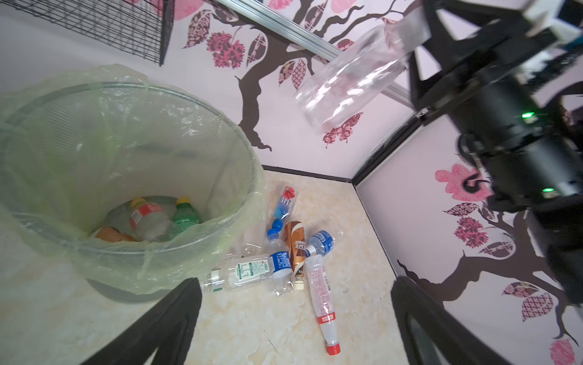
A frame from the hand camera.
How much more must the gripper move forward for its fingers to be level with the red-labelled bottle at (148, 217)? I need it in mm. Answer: 265
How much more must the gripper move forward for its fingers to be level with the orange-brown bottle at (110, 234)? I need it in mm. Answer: 225
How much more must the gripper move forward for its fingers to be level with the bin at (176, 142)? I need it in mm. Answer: 302
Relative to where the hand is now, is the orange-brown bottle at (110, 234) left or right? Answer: left
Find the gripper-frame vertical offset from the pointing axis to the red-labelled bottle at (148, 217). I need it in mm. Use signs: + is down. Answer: 165
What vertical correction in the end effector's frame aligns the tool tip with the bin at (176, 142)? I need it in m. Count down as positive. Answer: 0.033
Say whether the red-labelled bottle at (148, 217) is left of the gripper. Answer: Yep
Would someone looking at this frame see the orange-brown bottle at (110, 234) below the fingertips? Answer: Nope
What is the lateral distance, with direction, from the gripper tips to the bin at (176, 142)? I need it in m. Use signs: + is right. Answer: -0.214
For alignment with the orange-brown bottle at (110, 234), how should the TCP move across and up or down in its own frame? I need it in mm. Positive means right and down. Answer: (-330, 169)
